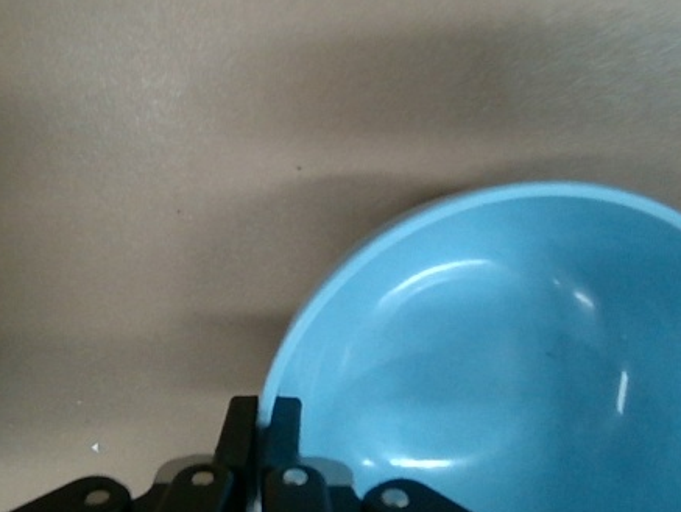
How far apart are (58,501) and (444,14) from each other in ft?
0.51

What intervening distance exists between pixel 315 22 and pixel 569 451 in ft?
0.50

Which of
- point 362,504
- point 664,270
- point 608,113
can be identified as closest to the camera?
point 362,504

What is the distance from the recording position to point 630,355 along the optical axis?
0.19m

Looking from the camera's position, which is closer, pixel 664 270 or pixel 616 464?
pixel 664 270

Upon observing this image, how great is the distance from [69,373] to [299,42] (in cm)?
13.2

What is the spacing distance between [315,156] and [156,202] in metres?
0.05

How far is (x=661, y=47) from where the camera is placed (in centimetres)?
18.0

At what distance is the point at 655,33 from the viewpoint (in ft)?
0.59

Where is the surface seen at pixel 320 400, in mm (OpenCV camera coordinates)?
(-7, 44, 187)

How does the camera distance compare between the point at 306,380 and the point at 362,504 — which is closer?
the point at 362,504

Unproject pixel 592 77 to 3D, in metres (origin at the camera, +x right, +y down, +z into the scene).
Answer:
(0.075, -0.053, 0.182)

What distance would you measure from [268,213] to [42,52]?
83 millimetres

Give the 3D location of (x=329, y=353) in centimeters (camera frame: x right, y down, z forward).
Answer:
(-0.4, 3.0, 18.6)

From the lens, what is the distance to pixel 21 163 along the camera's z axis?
0.18 m

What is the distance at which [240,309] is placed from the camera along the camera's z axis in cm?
19.6

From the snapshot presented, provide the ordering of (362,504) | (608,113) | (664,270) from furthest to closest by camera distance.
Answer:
1. (608,113)
2. (664,270)
3. (362,504)

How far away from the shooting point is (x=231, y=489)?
0.392 ft

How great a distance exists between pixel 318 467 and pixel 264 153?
0.09 meters

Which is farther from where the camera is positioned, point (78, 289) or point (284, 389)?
point (78, 289)

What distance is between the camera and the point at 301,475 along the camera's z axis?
0.12 meters

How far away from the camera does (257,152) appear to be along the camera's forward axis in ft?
0.60

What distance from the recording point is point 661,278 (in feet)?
0.55
